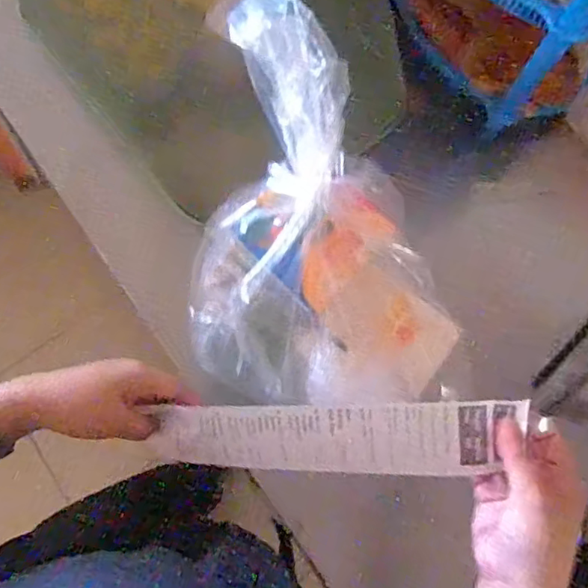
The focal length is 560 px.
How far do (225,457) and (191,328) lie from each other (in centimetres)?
11.6

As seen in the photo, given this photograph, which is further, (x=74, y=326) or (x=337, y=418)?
(x=74, y=326)

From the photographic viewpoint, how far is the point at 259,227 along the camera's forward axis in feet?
1.43

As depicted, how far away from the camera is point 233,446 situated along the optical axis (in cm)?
41.6

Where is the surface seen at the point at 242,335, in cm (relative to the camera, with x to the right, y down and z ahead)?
(-4.3, 3.4, 45.9)

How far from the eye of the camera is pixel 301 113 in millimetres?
421

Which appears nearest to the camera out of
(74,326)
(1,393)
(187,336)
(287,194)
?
(1,393)

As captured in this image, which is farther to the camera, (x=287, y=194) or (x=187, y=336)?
(x=187, y=336)

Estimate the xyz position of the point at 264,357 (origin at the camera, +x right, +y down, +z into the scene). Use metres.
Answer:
(-0.025, 0.052, 0.460)

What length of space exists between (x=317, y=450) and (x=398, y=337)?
0.408 feet

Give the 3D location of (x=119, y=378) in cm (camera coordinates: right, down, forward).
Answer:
(-13.4, 6.4, 42.2)

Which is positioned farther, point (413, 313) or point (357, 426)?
point (413, 313)

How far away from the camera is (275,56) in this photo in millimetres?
408

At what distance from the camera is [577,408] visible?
2.063 feet

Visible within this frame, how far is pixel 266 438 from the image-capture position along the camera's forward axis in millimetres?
413

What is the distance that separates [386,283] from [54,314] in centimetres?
39.2

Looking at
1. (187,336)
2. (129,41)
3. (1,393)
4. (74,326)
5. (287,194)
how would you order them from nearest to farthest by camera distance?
1. (1,393)
2. (287,194)
3. (187,336)
4. (74,326)
5. (129,41)

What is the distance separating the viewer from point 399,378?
472mm

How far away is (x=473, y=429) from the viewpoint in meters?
0.39

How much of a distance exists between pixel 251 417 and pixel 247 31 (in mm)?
290

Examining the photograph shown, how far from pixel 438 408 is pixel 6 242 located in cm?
45.3

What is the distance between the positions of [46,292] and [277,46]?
0.40 m

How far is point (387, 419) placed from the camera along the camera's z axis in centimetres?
39.2
